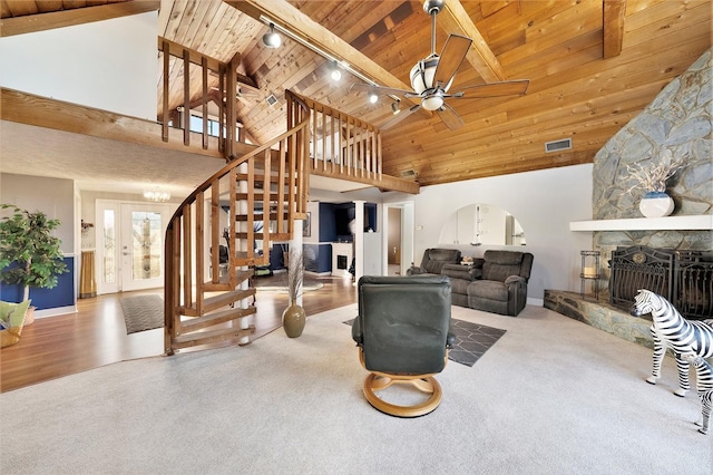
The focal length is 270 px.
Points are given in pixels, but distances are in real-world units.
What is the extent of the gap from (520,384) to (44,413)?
12.6ft

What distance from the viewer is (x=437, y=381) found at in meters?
2.38

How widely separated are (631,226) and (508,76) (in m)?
2.55

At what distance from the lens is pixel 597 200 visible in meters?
4.30

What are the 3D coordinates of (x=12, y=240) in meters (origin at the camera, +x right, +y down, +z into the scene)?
(-4.63, 0.04, 3.61)

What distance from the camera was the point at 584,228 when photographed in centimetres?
412

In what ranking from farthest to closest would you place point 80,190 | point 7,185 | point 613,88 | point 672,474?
point 80,190, point 7,185, point 613,88, point 672,474

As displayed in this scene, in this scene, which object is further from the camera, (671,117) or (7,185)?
(7,185)

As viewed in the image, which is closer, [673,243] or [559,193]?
[673,243]

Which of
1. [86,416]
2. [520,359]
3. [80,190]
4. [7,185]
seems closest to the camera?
[86,416]

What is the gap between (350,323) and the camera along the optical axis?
401 centimetres

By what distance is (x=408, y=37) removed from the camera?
3.71m

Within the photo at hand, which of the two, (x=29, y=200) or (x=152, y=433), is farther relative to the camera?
(x=29, y=200)

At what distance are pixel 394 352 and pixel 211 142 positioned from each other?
3.07m

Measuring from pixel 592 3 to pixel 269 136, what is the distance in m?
6.44

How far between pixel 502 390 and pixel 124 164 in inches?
199

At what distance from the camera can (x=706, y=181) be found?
297cm

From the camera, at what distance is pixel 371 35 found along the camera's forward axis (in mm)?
3846

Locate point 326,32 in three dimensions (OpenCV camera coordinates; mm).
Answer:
(-299, -2069, 2717)

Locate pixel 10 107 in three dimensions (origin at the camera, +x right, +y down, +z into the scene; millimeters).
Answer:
(-2786, -1045, 2162)

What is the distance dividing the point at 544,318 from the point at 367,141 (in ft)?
13.7

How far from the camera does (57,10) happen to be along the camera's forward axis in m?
2.60

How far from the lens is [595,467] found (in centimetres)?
156
